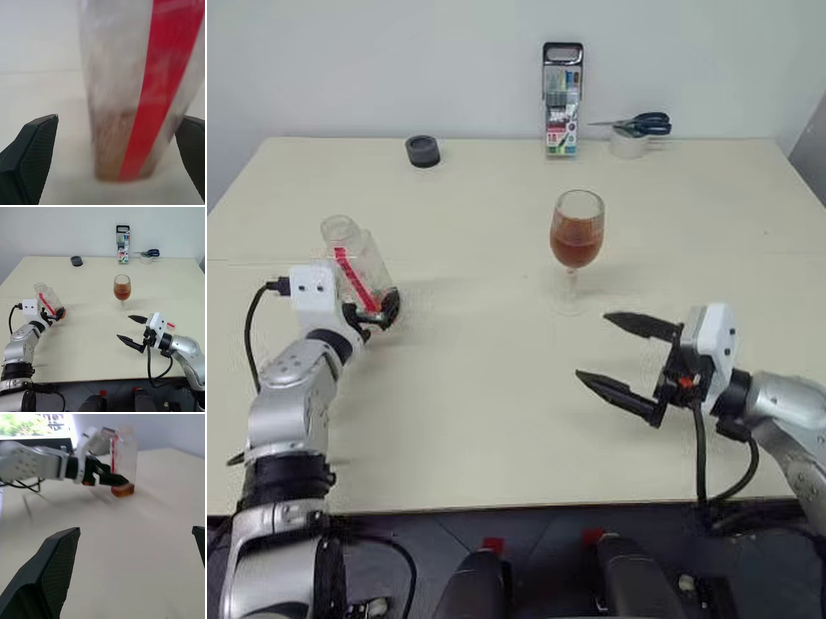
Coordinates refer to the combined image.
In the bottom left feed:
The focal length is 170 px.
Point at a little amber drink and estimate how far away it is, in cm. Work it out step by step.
Position in the image: (123, 491)
Endpoints: (124, 426), (124, 496)
Apparent span = 496 − 426 = 70 px
Real span ≈ 16.1 cm
Depth = focal length × real span / apparent span = 170 × 16.1 / 70 = 39.1 cm
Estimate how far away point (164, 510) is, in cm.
38.7
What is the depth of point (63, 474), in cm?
35.6
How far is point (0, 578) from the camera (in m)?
0.228
